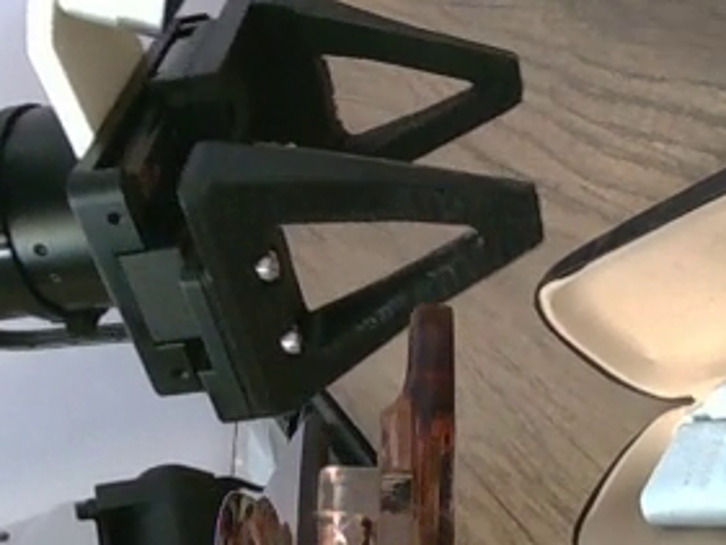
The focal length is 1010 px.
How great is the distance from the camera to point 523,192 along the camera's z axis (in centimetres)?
23.0

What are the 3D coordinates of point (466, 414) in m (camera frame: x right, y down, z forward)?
(0.048, 0.065, 0.459)

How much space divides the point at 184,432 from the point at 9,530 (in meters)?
0.363

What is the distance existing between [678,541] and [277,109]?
165 millimetres

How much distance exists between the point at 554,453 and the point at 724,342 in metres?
0.135

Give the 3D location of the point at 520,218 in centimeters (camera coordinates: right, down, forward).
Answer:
(3.7, -1.2, 23.3)

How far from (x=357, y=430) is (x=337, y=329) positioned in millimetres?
356

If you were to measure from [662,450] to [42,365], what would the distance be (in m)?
0.585

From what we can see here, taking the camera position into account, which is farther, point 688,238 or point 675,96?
point 675,96

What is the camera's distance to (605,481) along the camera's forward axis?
1.071 feet

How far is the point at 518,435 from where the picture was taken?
0.416m

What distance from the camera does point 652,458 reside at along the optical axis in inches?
12.19

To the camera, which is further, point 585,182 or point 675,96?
point 585,182

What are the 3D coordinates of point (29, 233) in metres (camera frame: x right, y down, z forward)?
(-0.084, -0.010, 0.259)

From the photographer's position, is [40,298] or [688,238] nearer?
[688,238]

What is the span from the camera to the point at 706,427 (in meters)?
0.279

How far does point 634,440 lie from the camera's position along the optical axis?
12.93 inches

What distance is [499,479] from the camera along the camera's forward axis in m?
0.431

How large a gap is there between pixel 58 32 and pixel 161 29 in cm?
2.3

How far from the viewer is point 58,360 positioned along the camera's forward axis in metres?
0.787

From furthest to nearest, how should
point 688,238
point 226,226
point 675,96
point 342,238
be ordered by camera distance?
point 342,238, point 675,96, point 688,238, point 226,226

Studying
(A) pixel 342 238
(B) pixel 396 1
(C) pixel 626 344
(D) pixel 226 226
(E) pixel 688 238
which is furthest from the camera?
(A) pixel 342 238

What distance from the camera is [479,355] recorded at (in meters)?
0.448
